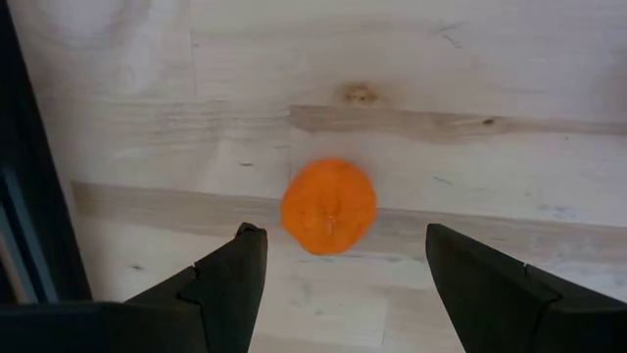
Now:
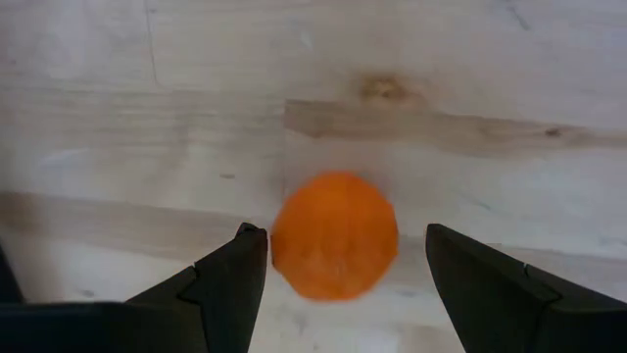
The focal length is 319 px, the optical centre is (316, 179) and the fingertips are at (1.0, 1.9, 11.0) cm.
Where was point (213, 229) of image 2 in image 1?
[234, 208]
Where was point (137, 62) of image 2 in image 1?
[184, 81]
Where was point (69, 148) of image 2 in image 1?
[130, 147]
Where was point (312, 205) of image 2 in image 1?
[310, 185]
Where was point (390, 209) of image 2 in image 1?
[371, 187]
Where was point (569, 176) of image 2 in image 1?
[506, 156]
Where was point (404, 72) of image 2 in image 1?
[373, 80]
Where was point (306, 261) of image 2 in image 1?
[306, 233]
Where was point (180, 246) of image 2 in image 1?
[209, 224]
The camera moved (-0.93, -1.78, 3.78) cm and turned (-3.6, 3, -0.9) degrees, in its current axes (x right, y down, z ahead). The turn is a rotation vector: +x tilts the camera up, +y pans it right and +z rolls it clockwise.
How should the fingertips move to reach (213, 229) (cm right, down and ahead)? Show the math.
Match in image 1: (234, 208)
Lens distortion: small
With the camera's turn undone = (234, 208) rotated by (3.6, -3, 0.9) degrees = (216, 187)
Disparity in y = 187 - 229 = -42 px
Pixels from centre = 187 - 179 = 8 px
Depth = (focal length * move down - pixels from centre * move ahead) / disparity = (319 * (-1.78) - 8 * 3.78) / (-42) = (-567.82 - 30.24) / (-42) = -598.06 / (-42) = 14.2 cm
Right of the camera = (x - centre x) * depth / focal length = (213 - 316) * 14.2 / 319 = -4.6 cm
Down from the camera = (y - centre y) * depth / focal length = (229 - 179) * 14.2 / 319 = 2.2 cm
Offset = (right, down, depth) - fingertips = (-4.6, 2.2, 14.2) - (1.0, 1.9, 11.0) = (-5.6, 0.3, 3.2) cm
Between the fingers? no
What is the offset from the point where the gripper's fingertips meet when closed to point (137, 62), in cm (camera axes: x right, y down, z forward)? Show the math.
Match in image 1: (184, 81)
Lens distortion: small
With the camera's turn undone = (184, 81) rotated by (3.6, -3, 0.9) degrees = (163, 54)
Disparity in x = 163 - 137 = 26 px
Pixels from centre = 163 - 316 = -153 px
Depth = (focal length * move right - pixels from centre * move ahead) / disparity = (319 * (-0.93) - (-153) * 3.78) / 26 = (-296.67 - (-578.34)) / 26 = 281.67 / 26 = 10.8 cm
Right of the camera = (x - centre x) * depth / focal length = (137 - 316) * 10.8 / 319 = -6.1 cm
Down from the camera = (y - centre y) * depth / focal length = (62 - 179) * 10.8 / 319 = -4.0 cm
Offset = (right, down, depth) - fingertips = (-6.1, -4.0, 10.8) - (1.0, 1.9, 11.0) = (-7.1, -5.9, -0.2) cm
Between the fingers? no
